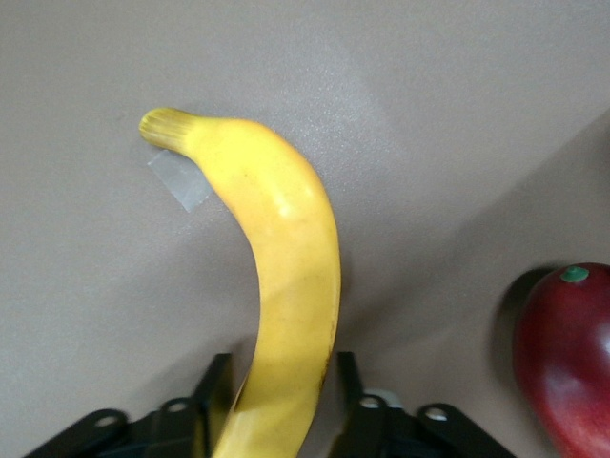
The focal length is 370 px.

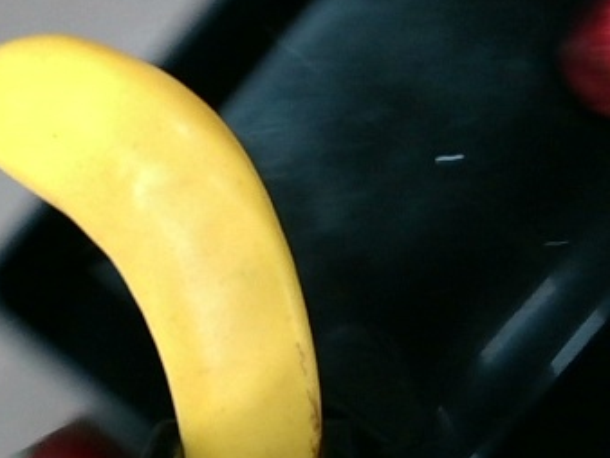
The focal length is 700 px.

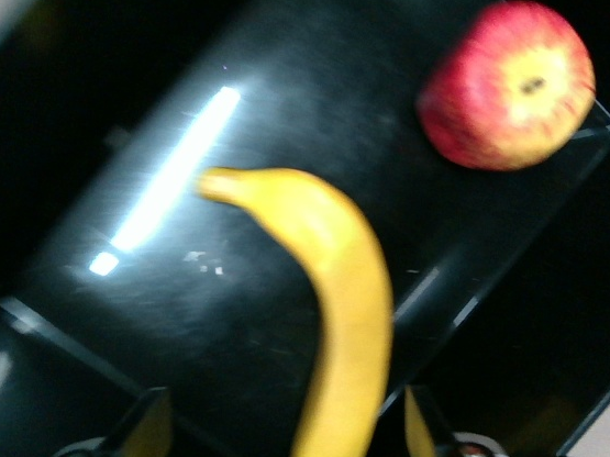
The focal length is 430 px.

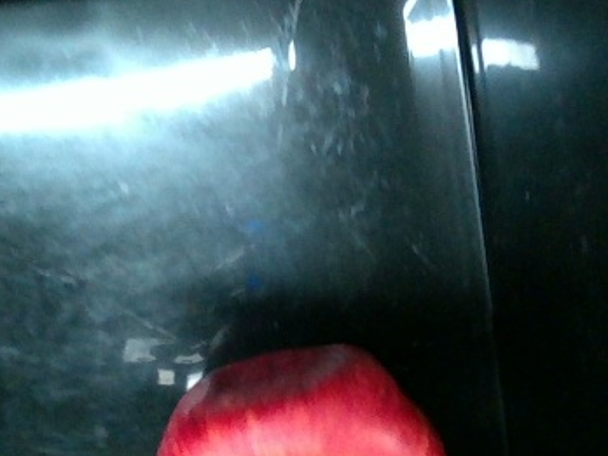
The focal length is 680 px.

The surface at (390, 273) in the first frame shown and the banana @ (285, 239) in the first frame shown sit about 6.2 centimetres from each other.
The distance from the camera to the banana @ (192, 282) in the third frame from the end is 13.1 centimetres.
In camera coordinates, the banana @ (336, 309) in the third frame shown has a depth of 18.3 centimetres.
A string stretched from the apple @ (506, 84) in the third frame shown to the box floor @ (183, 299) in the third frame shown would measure 18.6 centimetres.
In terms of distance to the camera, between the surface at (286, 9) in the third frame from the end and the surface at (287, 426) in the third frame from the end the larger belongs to the surface at (286, 9) in the third frame from the end.
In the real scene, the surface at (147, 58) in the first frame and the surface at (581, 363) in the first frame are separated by 21.1 centimetres, point to point.
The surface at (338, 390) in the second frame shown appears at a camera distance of 34.8 centimetres.
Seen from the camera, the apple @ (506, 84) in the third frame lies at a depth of 16.9 centimetres.
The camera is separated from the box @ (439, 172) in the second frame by 33.9 centimetres.
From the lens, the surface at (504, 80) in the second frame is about 33.6 centimetres away.
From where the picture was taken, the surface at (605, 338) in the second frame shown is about 34.3 centimetres away.
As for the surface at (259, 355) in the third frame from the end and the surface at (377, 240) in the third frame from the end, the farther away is the surface at (377, 240) in the third frame from the end.
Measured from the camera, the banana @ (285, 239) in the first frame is 13.8 centimetres away.
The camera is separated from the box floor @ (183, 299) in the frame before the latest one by 23.1 centimetres.
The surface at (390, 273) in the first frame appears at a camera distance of 17.4 centimetres.
